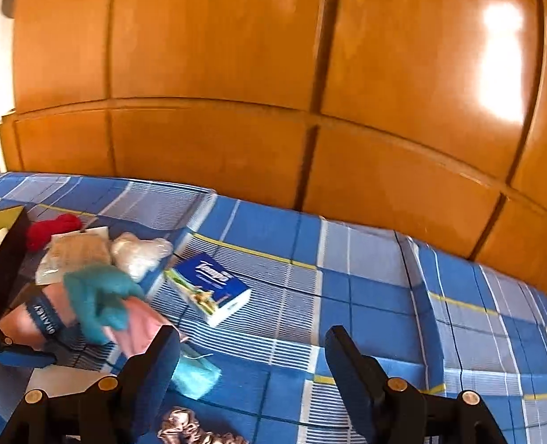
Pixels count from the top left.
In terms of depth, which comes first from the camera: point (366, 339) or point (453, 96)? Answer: point (366, 339)
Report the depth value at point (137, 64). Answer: 14.9 inches
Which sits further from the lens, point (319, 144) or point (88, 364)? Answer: point (319, 144)
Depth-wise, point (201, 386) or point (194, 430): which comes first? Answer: point (194, 430)
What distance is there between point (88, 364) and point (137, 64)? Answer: 18.1 inches
